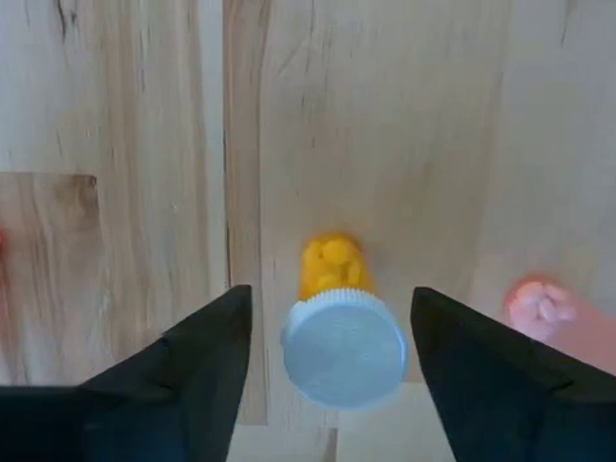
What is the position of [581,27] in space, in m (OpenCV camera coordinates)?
(0.090, -0.067, 0.137)

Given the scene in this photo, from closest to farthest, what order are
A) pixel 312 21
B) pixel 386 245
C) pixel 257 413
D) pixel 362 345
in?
pixel 362 345 → pixel 312 21 → pixel 386 245 → pixel 257 413

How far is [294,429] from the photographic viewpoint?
0.594 feet

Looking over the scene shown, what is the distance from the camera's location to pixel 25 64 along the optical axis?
0.460 feet

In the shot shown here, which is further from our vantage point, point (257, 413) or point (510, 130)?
point (257, 413)

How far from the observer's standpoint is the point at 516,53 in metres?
0.14

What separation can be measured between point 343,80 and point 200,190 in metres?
0.06

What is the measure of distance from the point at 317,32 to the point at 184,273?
0.10 metres

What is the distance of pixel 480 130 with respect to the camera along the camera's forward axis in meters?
0.15

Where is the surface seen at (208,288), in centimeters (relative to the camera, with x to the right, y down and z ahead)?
(-3.9, 2.2, 16.3)

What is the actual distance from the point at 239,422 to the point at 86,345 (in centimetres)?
7.3

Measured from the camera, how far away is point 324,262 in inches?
5.71

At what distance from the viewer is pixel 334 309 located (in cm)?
8.9

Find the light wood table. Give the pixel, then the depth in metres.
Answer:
[530,128], 0.146 metres

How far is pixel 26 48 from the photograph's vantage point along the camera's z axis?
13.9 centimetres

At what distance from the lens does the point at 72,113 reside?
0.14 m

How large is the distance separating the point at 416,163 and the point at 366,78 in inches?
1.35

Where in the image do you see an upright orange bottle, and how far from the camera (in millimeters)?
(335, 320), 89 millimeters

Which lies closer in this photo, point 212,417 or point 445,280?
point 212,417
